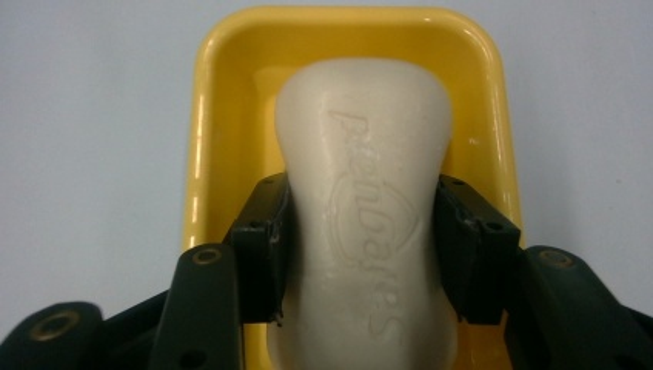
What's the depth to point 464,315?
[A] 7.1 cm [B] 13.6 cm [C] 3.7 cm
[A] 7.1 cm
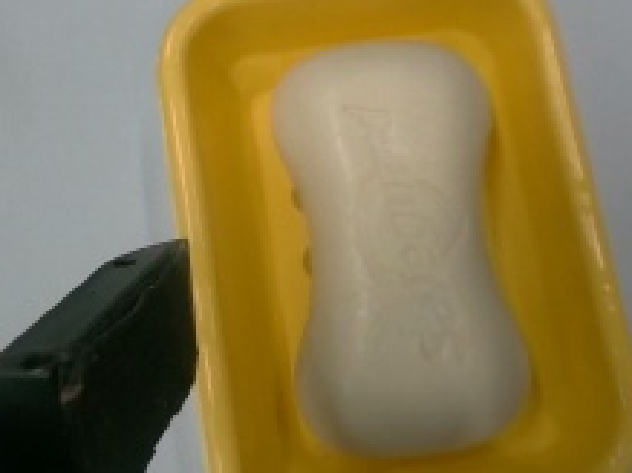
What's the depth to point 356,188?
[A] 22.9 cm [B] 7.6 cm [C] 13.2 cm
[C] 13.2 cm
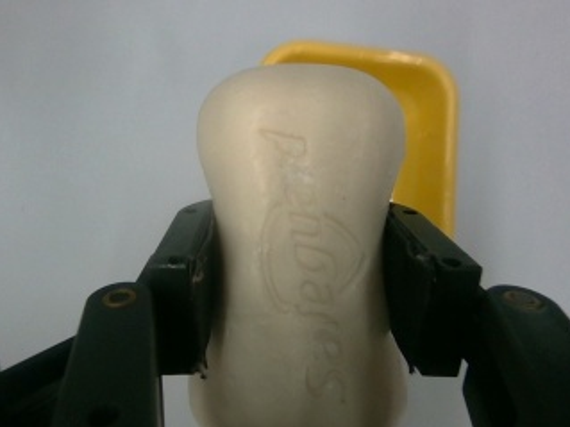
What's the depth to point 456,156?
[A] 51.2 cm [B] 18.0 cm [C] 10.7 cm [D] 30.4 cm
[B] 18.0 cm
